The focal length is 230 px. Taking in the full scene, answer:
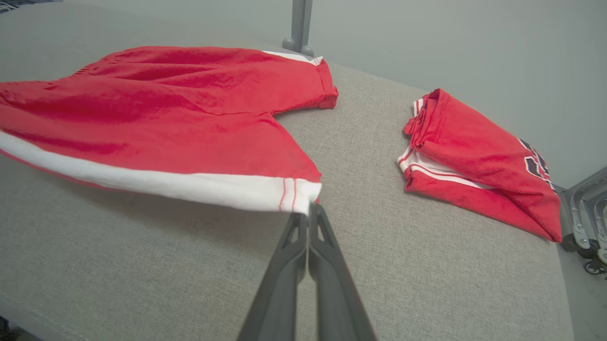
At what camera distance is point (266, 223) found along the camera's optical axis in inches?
8.88

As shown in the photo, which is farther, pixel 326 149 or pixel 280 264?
pixel 326 149

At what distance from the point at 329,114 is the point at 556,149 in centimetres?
79.0

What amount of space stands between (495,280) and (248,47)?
0.48 metres

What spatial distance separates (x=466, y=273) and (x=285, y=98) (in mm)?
283

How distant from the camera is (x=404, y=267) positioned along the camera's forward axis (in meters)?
0.22

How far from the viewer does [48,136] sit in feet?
0.68

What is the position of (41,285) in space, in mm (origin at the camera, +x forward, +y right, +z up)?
(189, -221, -81)

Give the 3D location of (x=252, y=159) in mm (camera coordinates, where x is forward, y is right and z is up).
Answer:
(218, -46, 28)

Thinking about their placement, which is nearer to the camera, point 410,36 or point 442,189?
point 442,189

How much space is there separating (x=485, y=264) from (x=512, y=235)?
0.209ft

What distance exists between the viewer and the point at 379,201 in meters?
0.25

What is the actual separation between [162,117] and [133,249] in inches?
5.38

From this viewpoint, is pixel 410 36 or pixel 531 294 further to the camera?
pixel 410 36

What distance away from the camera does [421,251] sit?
0.753 ft

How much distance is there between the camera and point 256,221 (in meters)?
0.23

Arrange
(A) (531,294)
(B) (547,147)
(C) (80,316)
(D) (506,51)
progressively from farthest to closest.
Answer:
1. (B) (547,147)
2. (D) (506,51)
3. (A) (531,294)
4. (C) (80,316)

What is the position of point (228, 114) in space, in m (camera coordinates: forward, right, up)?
(0.270, -0.084, 0.087)

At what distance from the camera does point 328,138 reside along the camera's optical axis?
29.3 centimetres

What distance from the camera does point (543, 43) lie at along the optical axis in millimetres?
492

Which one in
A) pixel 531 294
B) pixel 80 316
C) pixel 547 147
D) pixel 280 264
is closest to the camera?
pixel 280 264

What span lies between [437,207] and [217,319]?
245 mm

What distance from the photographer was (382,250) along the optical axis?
225mm
